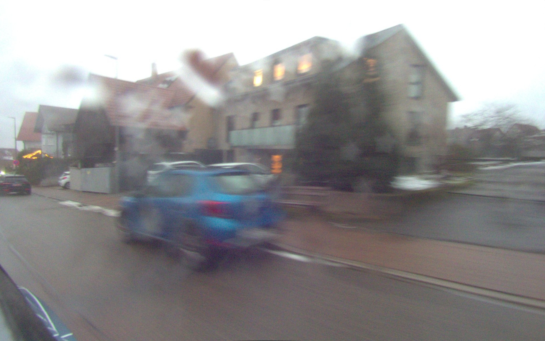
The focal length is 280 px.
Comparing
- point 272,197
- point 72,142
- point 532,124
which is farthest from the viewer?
point 72,142

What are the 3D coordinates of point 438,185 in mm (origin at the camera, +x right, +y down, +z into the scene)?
(5253, 475, 8749)

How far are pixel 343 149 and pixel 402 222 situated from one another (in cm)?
227

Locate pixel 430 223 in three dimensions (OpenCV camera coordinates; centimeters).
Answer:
(367, 118, 643)

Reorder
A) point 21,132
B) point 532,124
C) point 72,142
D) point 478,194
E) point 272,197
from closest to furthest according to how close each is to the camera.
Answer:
1. point 272,197
2. point 478,194
3. point 532,124
4. point 72,142
5. point 21,132

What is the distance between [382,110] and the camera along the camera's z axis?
7492 mm

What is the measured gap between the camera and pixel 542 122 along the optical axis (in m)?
15.8

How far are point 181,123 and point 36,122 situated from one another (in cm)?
5422

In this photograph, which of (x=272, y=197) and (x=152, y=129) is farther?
(x=152, y=129)

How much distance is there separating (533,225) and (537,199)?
2.96 m

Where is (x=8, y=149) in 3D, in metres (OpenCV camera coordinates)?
(-32.29, -2.47, 35.17)

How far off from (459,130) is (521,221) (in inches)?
309

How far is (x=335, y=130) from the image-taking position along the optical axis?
796 centimetres

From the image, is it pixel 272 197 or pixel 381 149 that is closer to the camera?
pixel 272 197

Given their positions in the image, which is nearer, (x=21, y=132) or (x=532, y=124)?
(x=532, y=124)

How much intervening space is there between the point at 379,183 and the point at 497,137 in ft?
46.9

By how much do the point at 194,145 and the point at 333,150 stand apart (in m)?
15.7

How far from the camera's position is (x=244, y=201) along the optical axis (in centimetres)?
442

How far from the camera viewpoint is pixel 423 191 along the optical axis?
7891mm

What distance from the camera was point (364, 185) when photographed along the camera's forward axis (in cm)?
757

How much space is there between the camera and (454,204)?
25.1 ft

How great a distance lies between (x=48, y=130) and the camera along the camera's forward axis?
4339cm

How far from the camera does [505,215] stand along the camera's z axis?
6288 millimetres
